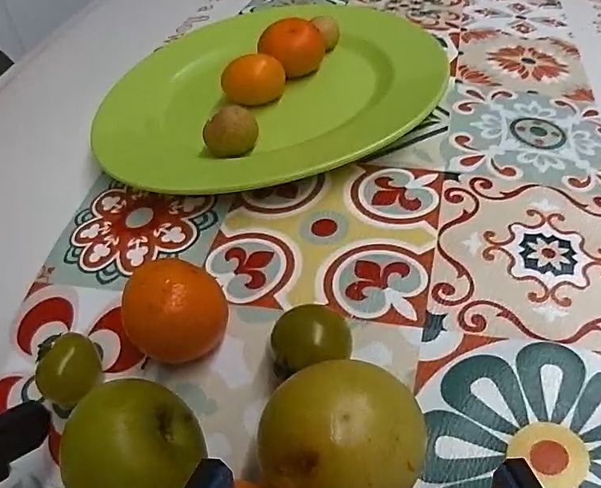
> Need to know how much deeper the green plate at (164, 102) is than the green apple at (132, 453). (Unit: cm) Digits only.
19.3
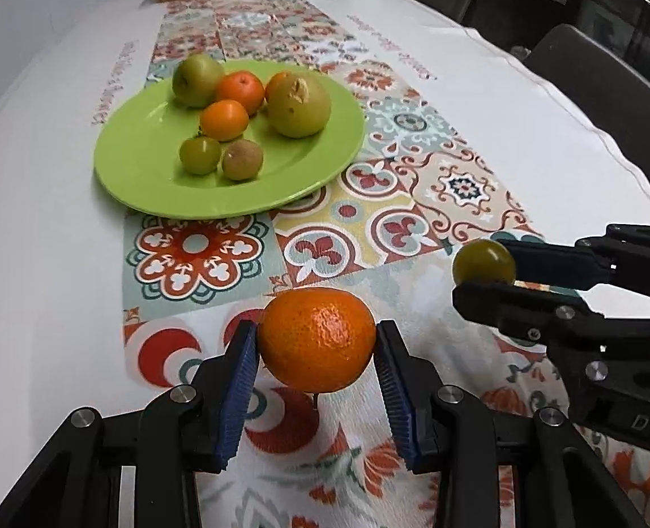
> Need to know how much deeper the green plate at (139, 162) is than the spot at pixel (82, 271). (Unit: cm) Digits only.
4.2
